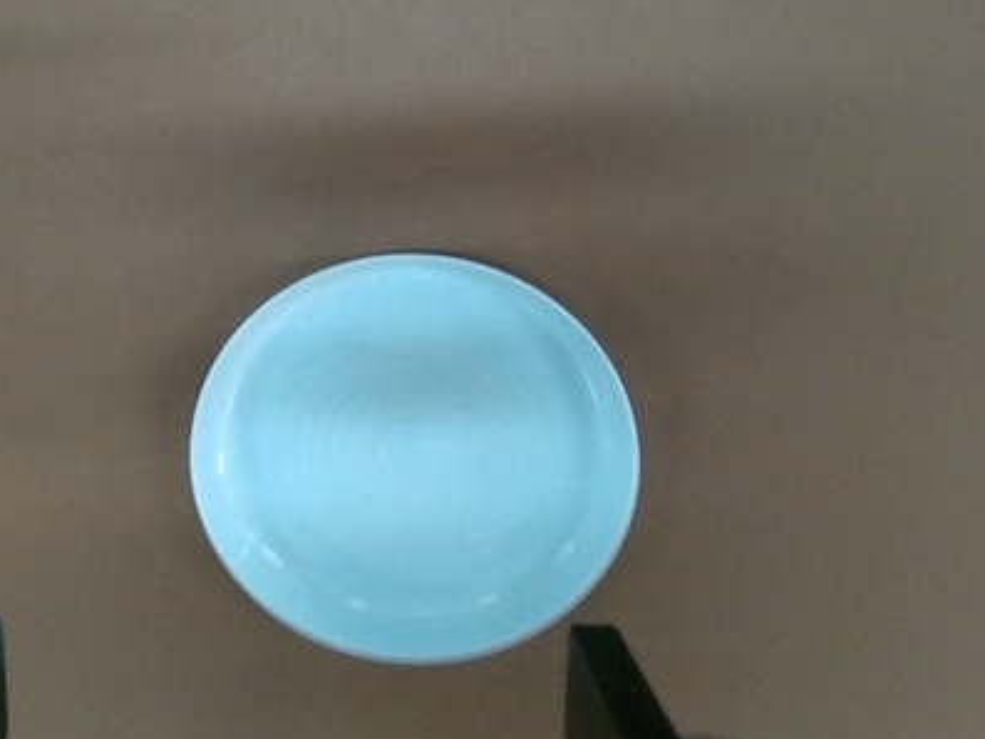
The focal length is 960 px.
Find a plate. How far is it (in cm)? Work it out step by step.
Position in the image: (415, 437)
Edges: (192, 457), (636, 457)
Span in pixels = 636 − 192 = 444 px
True span ≈ 18.5 cm
Depth = focal length × true span / span in pixels = 960 × 18.5 / 444 = 40.0 cm
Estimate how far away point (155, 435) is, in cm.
42.4
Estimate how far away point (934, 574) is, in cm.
40.9
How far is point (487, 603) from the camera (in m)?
0.422
